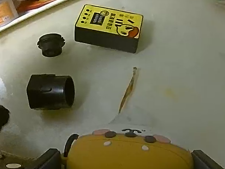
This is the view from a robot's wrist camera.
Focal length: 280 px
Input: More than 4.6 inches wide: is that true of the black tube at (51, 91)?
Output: No.
